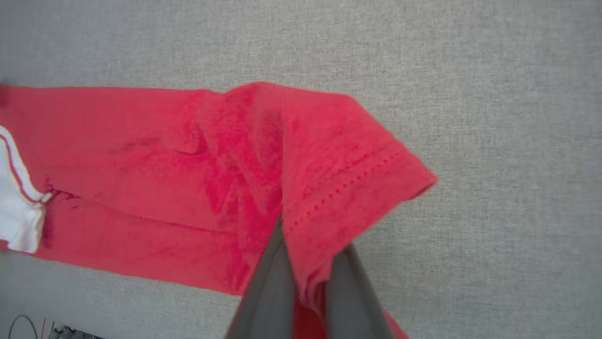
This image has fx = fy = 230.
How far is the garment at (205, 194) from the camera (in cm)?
16.6
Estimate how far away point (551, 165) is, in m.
0.123
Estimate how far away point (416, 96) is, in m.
0.137
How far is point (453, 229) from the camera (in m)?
0.132
